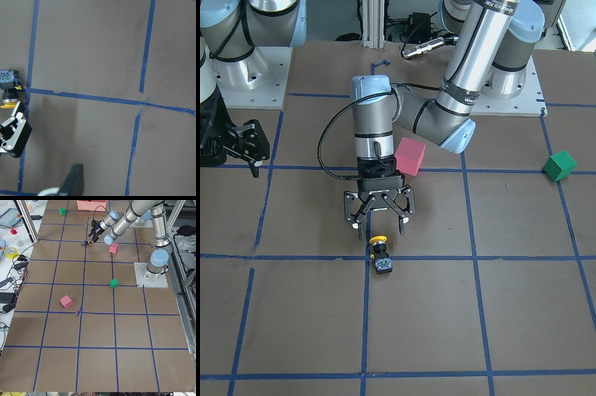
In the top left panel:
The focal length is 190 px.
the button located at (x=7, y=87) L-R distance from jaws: 248 millimetres to the left
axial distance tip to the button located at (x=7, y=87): 219 millimetres
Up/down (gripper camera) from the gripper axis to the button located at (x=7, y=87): up
